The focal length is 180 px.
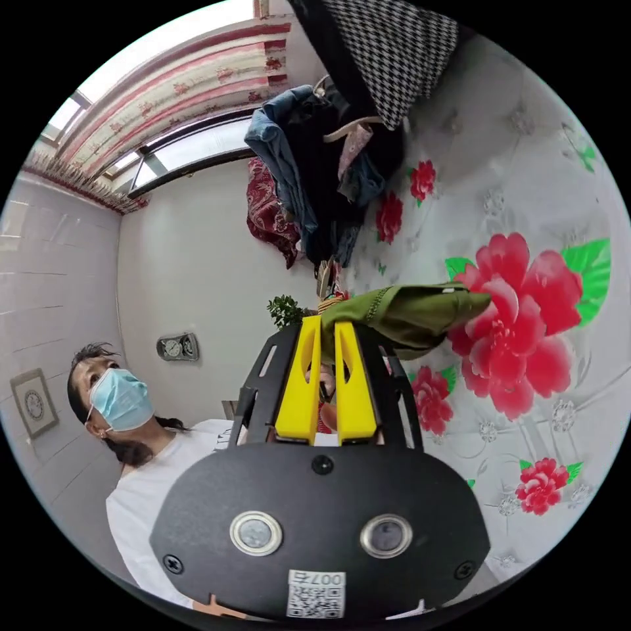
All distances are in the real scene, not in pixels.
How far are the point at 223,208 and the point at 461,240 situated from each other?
196.5cm

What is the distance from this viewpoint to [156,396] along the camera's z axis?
5.594ft

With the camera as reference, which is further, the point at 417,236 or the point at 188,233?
the point at 188,233

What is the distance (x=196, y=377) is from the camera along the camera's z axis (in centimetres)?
170.5

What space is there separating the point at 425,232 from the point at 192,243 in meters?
1.972

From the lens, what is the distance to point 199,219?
1478 millimetres

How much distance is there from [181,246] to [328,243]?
1659 millimetres

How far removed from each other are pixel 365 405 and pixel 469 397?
24.8cm

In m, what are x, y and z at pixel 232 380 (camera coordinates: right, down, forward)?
(-0.839, 0.600, 1.734)

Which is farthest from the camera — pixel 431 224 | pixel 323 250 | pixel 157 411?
pixel 157 411

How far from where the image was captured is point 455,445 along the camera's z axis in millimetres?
201

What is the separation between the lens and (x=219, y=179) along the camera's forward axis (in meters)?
1.425

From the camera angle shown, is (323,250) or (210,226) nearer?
(323,250)

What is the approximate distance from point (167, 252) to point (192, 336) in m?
0.926

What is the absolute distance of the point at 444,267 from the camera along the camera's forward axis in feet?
0.789

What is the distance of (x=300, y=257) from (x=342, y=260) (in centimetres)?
78.6

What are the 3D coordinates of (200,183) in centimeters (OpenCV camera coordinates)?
(-120.5, -147.1, 140.8)

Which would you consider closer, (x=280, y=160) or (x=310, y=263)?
(x=280, y=160)

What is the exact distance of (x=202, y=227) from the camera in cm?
149.4

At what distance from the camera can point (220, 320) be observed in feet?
5.381

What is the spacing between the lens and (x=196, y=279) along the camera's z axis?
1.563 m

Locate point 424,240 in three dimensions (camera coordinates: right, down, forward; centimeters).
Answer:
(19.8, -14.6, 28.1)

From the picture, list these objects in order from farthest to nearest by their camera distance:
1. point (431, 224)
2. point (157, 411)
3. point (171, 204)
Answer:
point (157, 411)
point (171, 204)
point (431, 224)
